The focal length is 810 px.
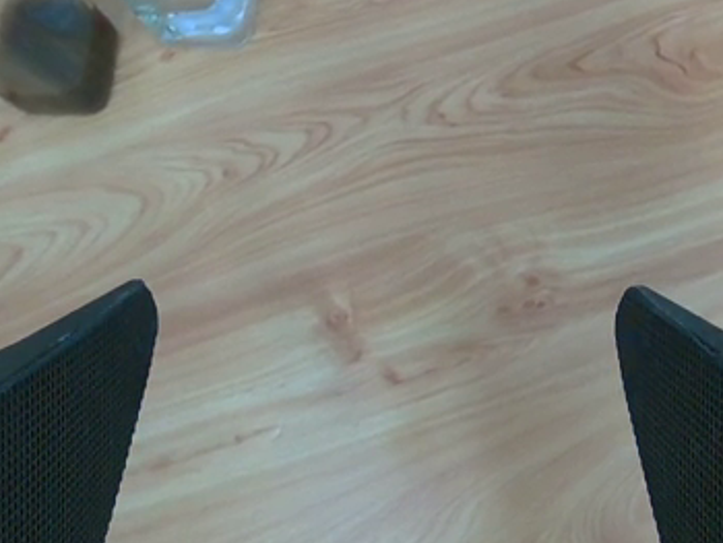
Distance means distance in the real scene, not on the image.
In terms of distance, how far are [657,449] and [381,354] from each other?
25.2 cm

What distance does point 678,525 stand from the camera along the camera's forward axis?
121 millimetres

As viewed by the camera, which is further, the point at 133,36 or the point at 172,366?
the point at 133,36

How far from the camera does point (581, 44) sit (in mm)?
388

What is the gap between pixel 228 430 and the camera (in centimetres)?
38.3

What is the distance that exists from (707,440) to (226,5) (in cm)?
33.7

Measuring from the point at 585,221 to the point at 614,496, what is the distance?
0.122 m

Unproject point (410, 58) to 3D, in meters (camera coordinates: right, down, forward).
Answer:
(0.025, -0.108, 0.399)

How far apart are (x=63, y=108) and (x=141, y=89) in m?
0.040

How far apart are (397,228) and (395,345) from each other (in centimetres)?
5.6

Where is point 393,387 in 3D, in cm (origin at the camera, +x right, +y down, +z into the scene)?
(1.5, 5.2, 37.5)

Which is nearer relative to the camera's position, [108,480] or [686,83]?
[108,480]

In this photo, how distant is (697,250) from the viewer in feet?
1.195

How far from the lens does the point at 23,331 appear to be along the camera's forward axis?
0.406 m

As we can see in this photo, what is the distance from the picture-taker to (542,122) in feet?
1.261

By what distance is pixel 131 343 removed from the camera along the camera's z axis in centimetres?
14.1

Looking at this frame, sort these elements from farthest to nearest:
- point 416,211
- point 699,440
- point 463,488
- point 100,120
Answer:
point 100,120 → point 416,211 → point 463,488 → point 699,440

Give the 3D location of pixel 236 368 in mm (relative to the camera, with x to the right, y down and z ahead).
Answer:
(-59, 45, 387)

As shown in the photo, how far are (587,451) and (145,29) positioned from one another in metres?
0.306

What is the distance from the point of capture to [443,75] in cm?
39.6

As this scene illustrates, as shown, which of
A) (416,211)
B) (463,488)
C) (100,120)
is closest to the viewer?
(463,488)

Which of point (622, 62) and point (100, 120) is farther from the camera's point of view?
point (100, 120)

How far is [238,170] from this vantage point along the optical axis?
403 millimetres
